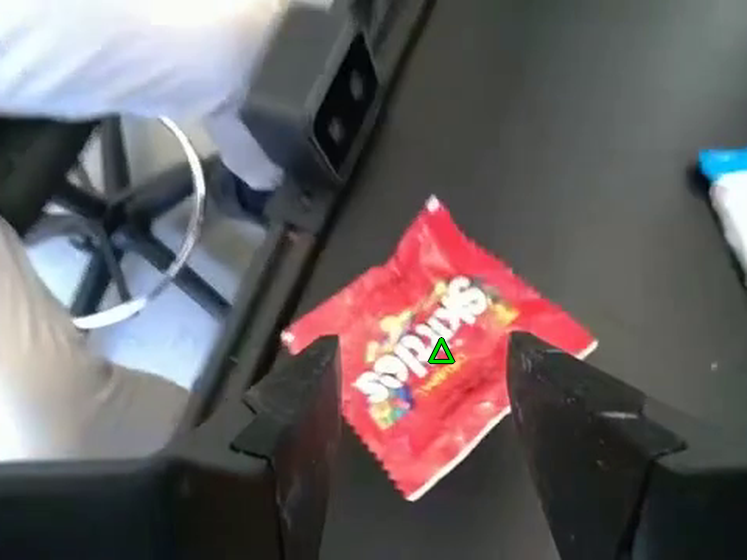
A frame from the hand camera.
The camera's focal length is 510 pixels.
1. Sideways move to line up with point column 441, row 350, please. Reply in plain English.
My estimate is 1.3 cm to the right.
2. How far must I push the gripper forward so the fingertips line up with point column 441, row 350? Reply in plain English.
Still 5.9 cm.
